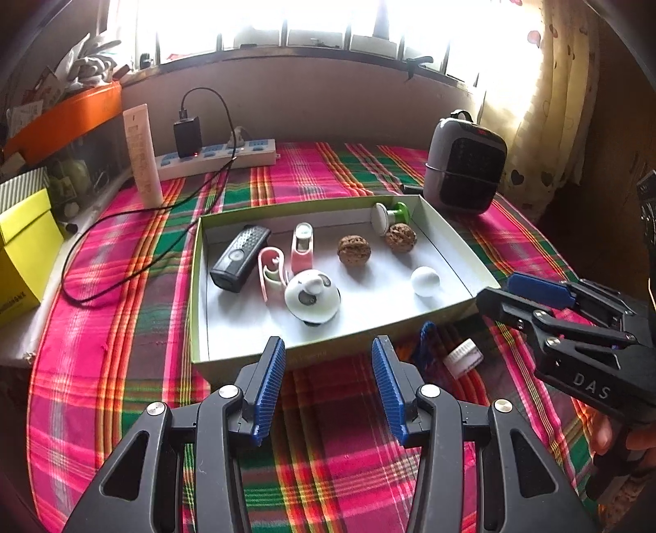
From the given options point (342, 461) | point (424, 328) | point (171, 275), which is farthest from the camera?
point (171, 275)

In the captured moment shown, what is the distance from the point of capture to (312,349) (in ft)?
0.47

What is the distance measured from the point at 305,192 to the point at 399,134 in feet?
1.34

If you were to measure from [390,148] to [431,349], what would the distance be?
0.48 m

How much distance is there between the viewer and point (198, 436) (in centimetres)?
5.7

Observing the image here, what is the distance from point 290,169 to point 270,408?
1.189ft

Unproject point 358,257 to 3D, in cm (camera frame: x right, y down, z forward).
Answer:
(2.6, -1.8, 21.5)

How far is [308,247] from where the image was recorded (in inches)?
8.64

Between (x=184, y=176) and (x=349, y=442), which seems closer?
(x=349, y=442)

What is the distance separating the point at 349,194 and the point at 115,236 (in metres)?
0.31

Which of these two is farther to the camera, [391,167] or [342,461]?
[391,167]

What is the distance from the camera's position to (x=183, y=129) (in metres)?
0.31

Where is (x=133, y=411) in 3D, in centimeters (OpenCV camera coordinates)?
(-13.7, 9.3, 12.0)

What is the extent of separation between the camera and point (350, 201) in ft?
0.82

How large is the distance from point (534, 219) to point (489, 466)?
1.01 meters

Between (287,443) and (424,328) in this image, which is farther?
(424,328)

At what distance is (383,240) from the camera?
25.9cm

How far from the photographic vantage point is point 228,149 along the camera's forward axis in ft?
1.20

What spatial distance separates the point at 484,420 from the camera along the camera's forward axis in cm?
6.1

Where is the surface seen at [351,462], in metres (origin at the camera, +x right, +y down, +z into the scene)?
(0.014, 0.110, 0.122)

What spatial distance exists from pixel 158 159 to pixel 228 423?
474 millimetres

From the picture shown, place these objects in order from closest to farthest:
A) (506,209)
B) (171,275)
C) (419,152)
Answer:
(171,275) < (506,209) < (419,152)

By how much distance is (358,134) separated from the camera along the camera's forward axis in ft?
1.74
